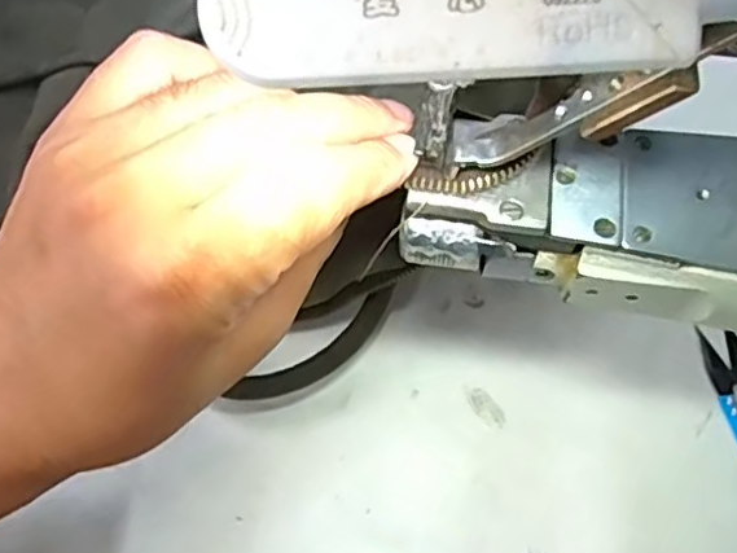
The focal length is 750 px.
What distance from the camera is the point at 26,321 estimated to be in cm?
17.8

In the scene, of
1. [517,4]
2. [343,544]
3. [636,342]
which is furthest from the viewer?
[636,342]

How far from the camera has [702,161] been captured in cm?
22.9

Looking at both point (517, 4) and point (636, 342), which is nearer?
point (517, 4)

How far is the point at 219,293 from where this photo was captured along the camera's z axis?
6.58 inches

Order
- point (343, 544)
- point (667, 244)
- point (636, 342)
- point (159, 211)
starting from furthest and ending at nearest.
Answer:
1. point (636, 342)
2. point (343, 544)
3. point (667, 244)
4. point (159, 211)

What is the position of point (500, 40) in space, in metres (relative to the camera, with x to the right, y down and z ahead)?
(0.020, -0.036, 0.114)

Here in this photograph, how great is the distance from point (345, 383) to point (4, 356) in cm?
17.9

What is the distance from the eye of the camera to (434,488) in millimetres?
324

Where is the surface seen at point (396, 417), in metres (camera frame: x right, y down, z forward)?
(0.013, 0.063, 0.337)

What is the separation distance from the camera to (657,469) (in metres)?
0.32

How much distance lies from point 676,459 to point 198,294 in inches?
9.69

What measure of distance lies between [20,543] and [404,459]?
0.528ft

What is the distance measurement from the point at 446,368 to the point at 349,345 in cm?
5.2

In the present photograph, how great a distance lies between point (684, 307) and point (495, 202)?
0.230ft

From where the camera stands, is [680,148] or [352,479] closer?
[680,148]

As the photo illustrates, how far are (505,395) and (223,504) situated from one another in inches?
5.18

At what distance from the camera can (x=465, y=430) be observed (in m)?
0.34

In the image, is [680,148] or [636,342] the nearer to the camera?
[680,148]

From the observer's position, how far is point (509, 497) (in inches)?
12.66

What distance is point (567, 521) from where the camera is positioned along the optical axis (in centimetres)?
31.6

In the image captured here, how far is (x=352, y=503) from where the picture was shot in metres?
0.32

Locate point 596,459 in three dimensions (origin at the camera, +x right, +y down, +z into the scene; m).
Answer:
(0.100, 0.080, 0.327)
